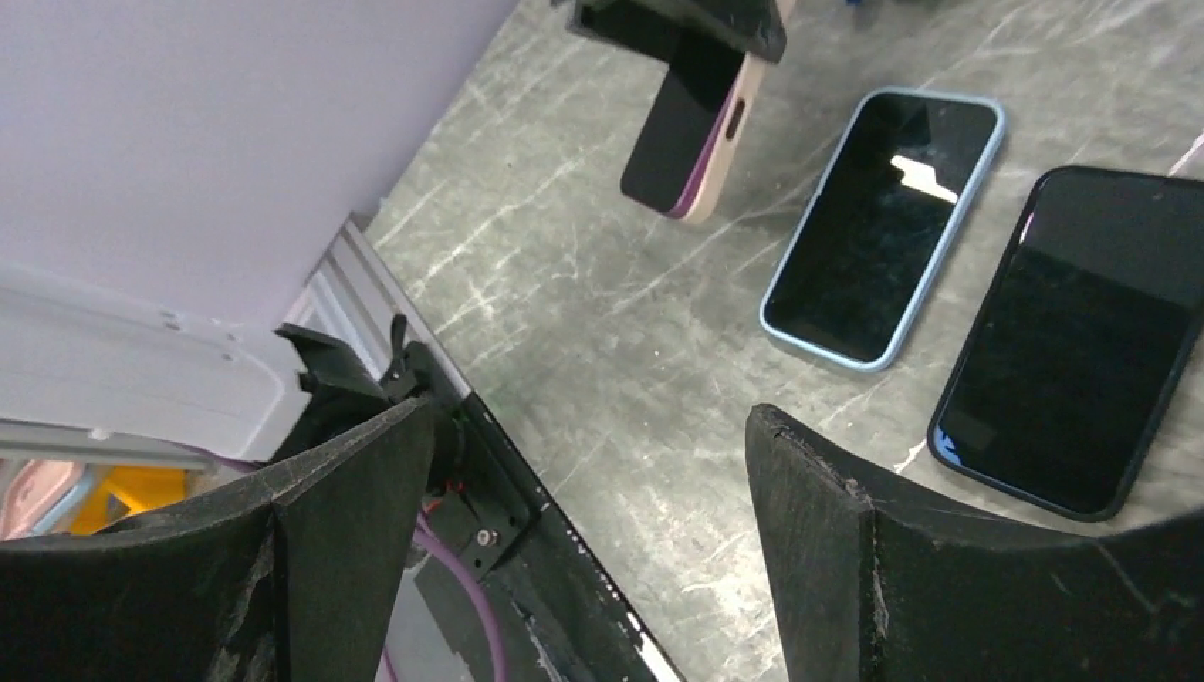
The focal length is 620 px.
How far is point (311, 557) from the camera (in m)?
0.090
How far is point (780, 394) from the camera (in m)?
0.341
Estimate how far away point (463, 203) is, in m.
0.537
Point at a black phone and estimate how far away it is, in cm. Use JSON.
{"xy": [1072, 341], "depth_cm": 26.5}
